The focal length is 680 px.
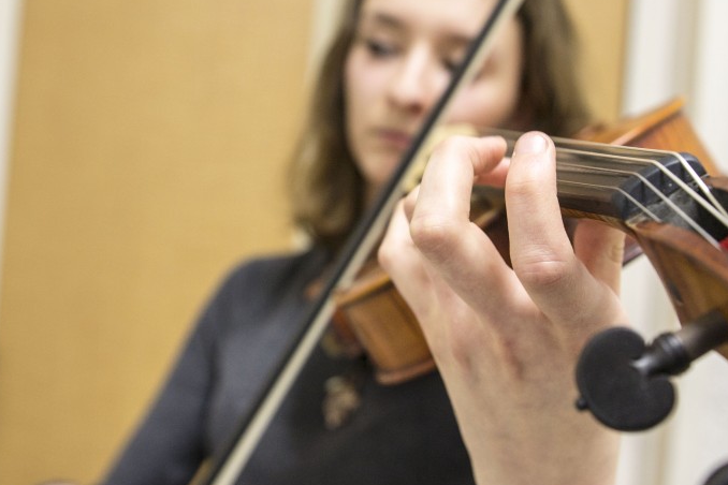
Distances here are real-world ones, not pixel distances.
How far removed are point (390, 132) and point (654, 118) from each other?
0.31 meters

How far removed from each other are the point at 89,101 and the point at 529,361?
0.93 metres

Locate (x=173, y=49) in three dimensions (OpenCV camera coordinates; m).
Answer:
(-0.28, -0.28, 1.01)

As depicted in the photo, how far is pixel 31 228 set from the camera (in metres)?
1.03

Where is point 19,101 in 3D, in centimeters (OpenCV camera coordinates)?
(-52, -21, 104)

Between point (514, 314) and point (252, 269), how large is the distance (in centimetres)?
60

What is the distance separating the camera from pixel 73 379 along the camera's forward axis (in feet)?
3.36

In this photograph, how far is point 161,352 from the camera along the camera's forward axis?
102 centimetres

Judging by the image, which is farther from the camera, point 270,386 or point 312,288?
point 312,288

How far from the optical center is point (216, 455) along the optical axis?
590mm

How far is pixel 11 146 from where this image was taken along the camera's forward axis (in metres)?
1.04

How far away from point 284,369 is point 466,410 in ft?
0.89

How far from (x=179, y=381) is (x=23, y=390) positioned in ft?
1.27

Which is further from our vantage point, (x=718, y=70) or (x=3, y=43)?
(x=3, y=43)

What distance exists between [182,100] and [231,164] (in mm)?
120

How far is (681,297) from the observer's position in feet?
0.73

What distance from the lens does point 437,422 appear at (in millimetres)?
497

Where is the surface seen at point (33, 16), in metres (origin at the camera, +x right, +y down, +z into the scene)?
(-0.49, -0.34, 1.03)

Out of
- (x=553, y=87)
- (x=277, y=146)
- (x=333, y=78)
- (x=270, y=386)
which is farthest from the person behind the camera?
(x=277, y=146)

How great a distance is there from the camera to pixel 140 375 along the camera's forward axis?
102 centimetres

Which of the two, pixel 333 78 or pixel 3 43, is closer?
pixel 333 78

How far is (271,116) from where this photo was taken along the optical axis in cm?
100

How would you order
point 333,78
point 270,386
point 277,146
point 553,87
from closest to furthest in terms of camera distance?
point 270,386 < point 553,87 < point 333,78 < point 277,146
